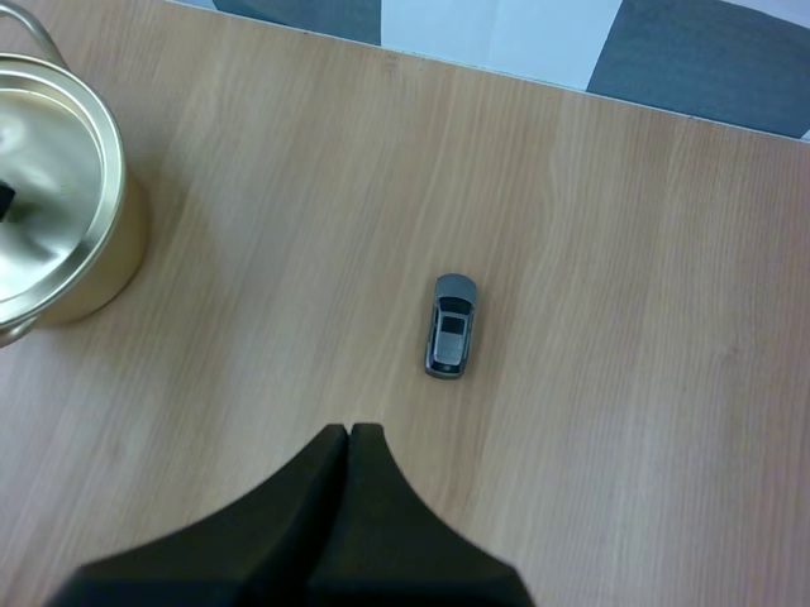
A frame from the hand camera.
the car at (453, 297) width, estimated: 25mm.
